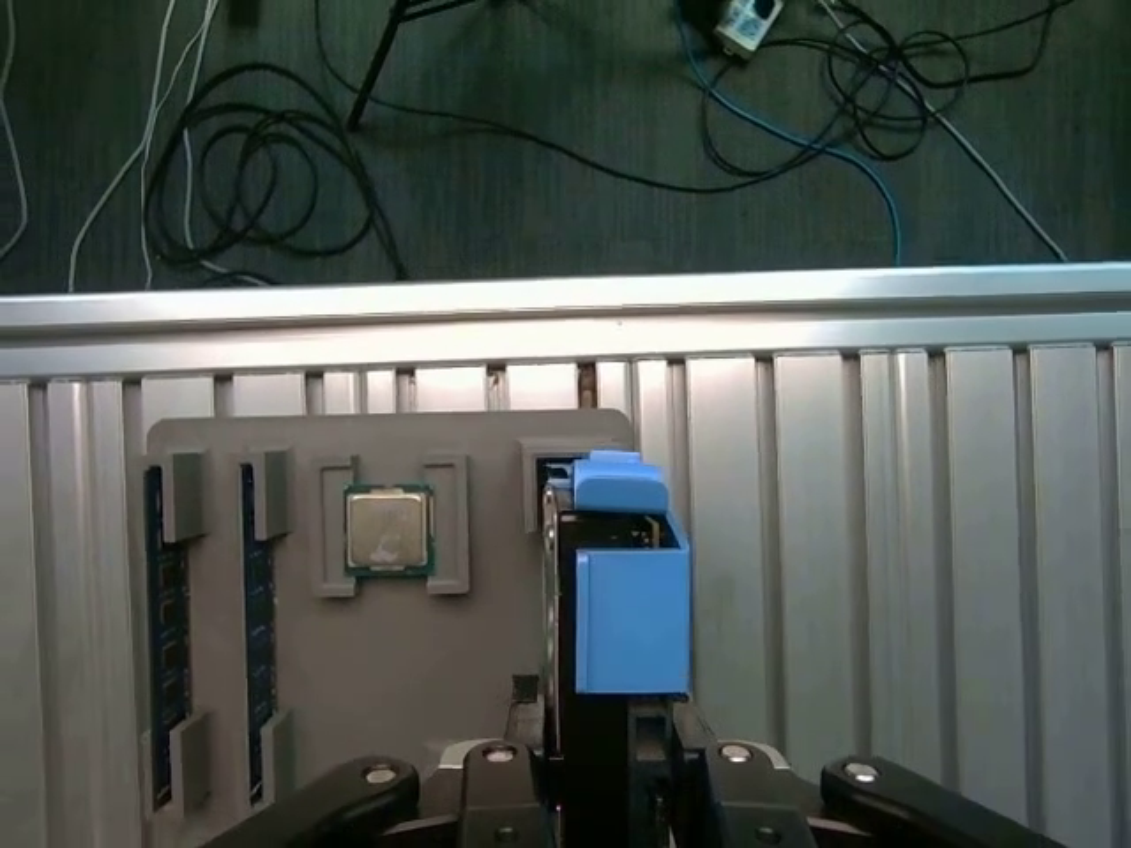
> closer one? the disk / the grey parts holder
1: the grey parts holder 2: the disk
2
> What's the processor chip's width?
1: 3.6 cm 2: 6.7 cm 3: 22.6 cm 4: 12.3 cm
1
